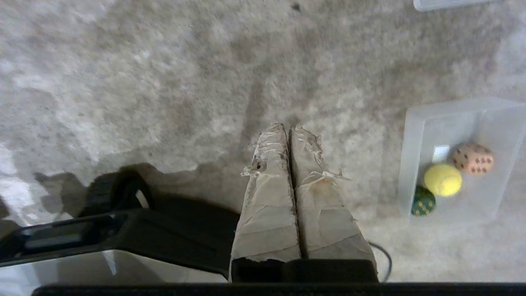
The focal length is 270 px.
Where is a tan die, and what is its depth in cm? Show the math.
Position in the image: (473, 157)
Opposite edges: (467, 173), (478, 144)
Size in pixels = sqrt((478 - 467)**2 + (173 - 144)**2) = 31 px
True size ~ 6.4 cm
Depth = focal length * true size / size in pixels = 270 * 6.4 / 31 = 55.7 cm
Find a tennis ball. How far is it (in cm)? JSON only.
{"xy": [443, 180], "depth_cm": 53.6}
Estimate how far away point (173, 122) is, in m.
0.533
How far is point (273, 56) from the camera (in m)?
0.471
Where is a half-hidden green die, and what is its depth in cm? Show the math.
Position in the image: (422, 201)
Opposite edges: (422, 216), (427, 188)
Size in pixels = sqrt((427 - 422)**2 + (216 - 188)**2) = 28 px
True size ~ 6.1 cm
Depth = focal length * true size / size in pixels = 270 * 6.1 / 28 = 58.8 cm
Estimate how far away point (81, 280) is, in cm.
37.2
